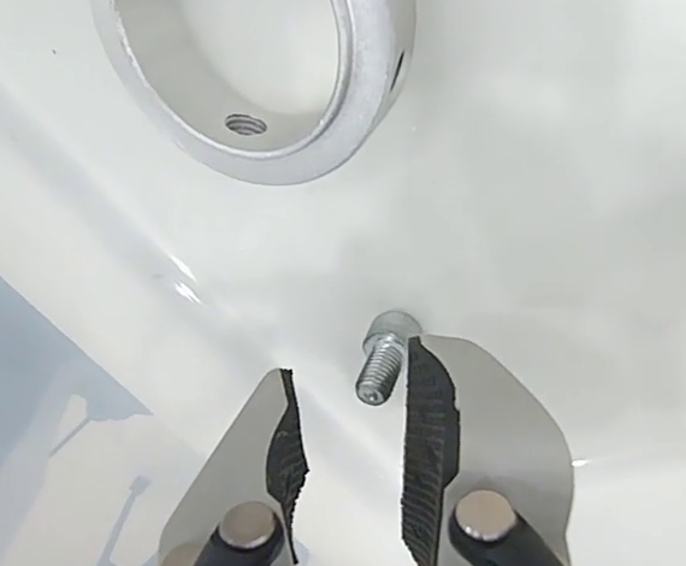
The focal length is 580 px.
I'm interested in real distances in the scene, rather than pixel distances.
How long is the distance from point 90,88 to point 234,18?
3.7 cm

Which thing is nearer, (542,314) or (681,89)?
(681,89)

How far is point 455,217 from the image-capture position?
0.115 m

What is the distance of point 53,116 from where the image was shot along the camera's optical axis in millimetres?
136

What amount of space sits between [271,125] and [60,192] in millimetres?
61

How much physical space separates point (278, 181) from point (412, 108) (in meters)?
0.027

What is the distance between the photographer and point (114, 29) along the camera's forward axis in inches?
4.07

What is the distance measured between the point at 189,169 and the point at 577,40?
8.0 centimetres

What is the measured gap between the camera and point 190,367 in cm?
15.8

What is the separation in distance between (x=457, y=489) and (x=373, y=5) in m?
0.073

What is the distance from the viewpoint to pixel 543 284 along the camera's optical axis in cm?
11.6

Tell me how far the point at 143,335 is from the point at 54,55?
0.214 ft

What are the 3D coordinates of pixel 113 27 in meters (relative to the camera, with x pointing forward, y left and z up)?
(0.103, 0.037, 0.040)

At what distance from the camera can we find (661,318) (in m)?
0.110

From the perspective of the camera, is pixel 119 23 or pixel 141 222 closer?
pixel 119 23

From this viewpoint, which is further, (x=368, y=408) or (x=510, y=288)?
(x=368, y=408)

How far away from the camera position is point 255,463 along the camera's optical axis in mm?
99

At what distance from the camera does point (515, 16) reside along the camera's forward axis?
0.092 metres

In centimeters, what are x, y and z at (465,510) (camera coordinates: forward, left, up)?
(7.9, -1.6, -3.3)

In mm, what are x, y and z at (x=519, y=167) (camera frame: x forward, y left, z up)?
(105, -30, 20)

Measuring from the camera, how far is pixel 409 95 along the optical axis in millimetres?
105

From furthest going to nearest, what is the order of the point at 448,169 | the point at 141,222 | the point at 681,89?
the point at 141,222 > the point at 448,169 > the point at 681,89

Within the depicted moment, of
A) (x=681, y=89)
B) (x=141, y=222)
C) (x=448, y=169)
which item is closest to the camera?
(x=681, y=89)
